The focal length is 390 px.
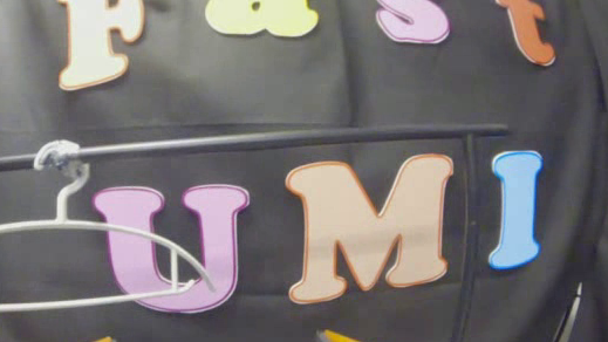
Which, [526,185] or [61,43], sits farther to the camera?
[526,185]

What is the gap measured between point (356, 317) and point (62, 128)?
0.761m

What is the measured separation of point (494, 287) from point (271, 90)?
70.1cm

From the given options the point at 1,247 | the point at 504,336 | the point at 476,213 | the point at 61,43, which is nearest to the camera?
the point at 476,213

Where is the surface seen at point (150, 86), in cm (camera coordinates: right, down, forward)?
(-30.1, -20.0, 69.0)

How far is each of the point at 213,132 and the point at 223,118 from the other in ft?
0.119

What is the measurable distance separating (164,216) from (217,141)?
1.254 feet

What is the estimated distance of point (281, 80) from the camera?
72.7 cm

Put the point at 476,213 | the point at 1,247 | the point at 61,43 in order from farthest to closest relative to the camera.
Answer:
1. the point at 61,43
2. the point at 1,247
3. the point at 476,213

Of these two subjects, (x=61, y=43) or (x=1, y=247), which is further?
(x=61, y=43)

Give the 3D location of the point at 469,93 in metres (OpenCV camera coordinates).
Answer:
(0.389, -0.200, 0.787)

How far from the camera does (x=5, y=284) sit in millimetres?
567

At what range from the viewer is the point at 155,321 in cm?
64.1

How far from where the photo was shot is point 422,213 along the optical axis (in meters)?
0.725

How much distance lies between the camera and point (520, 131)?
2.602ft

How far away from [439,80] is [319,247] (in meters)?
0.488

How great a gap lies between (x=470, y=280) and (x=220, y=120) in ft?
1.759

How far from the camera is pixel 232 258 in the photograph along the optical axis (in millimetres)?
678

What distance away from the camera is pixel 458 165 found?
75.1cm

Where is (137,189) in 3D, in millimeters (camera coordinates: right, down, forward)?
(-320, 39, 671)

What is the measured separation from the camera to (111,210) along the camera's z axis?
66.1cm

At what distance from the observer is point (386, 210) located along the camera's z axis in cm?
70.9
